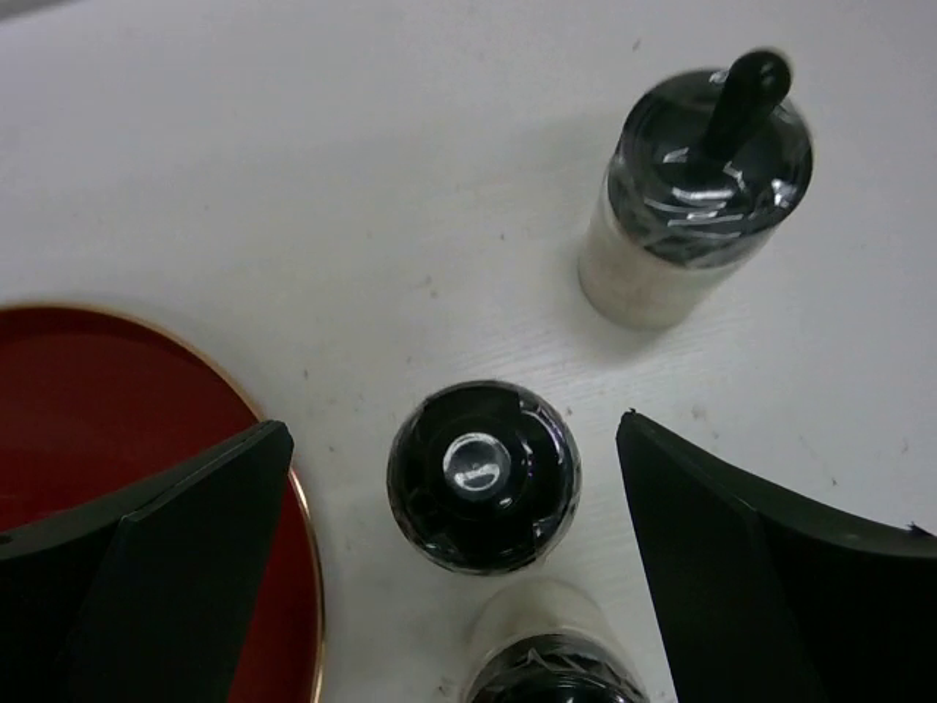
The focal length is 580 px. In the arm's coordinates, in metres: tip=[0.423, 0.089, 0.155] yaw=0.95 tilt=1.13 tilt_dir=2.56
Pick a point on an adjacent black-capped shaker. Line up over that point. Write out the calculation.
Adjacent black-capped shaker: pixel (483, 467)
Spot straight below the gripper: (456, 436)
Error right in the picture ≈ 0.007 m
Error up in the picture ≈ -0.008 m
Picture right, in the arm's axes = (cos(yaw), sin(yaw)) = (cos(0.95), sin(0.95)) = (0.582, 0.813)
Picture up, in the arm's axes = (-sin(yaw), cos(yaw)) = (-0.813, 0.582)
Move = error right * picture right + error up * picture up = 0.007 * (0.582, 0.813) + (-0.008) * (-0.813, 0.582) = (0.011, 0.001) m
Goal = tip + move = (0.423, 0.089) + (0.011, 0.001) = (0.434, 0.090) m
Length of the move = sqrt(0.011^2 + 0.001^2) = 0.011 m
Lined up before the move (within 0.02 m)? 0.011 < 0.02, so yes
